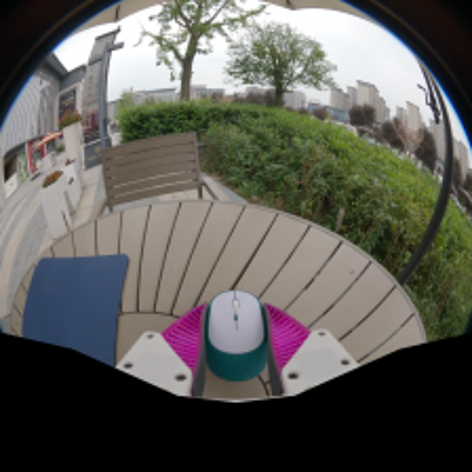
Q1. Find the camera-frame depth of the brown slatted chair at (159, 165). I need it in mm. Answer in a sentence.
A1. Seen from the camera, the brown slatted chair at (159, 165) lies at a depth of 753 mm.

